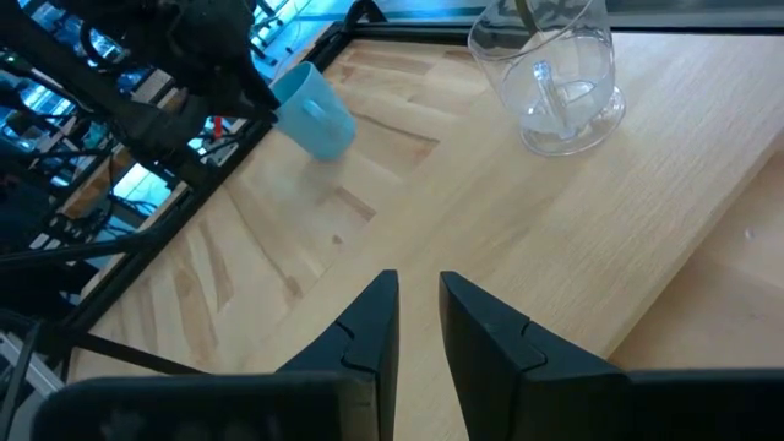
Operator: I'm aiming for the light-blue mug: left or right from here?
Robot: left
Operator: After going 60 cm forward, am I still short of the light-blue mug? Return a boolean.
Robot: false
